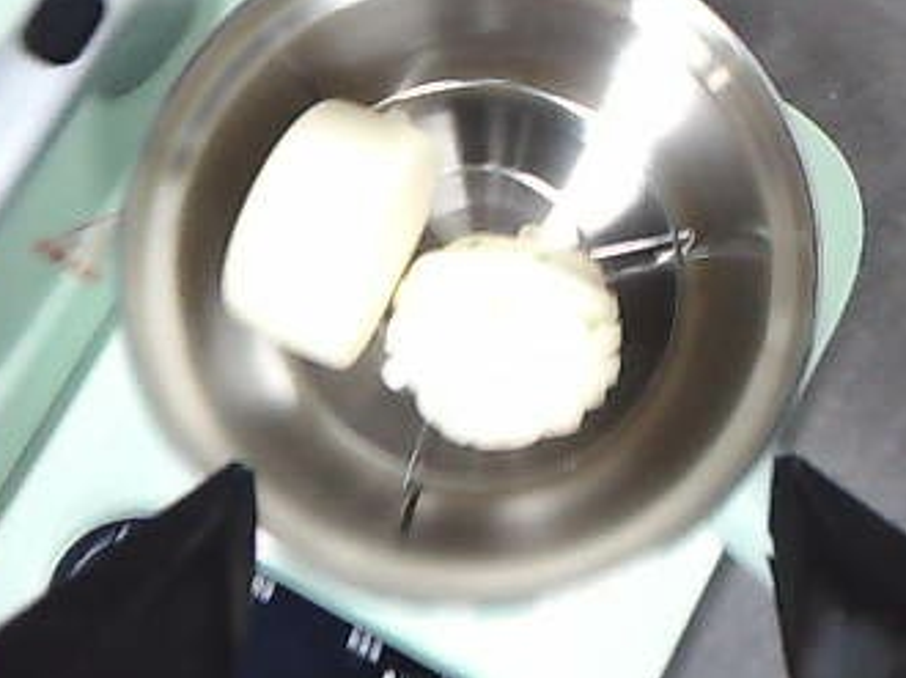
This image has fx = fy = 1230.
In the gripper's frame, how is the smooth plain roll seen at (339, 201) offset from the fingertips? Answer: The gripper should go 4.0 cm left, 3.1 cm down and 16.3 cm forward.
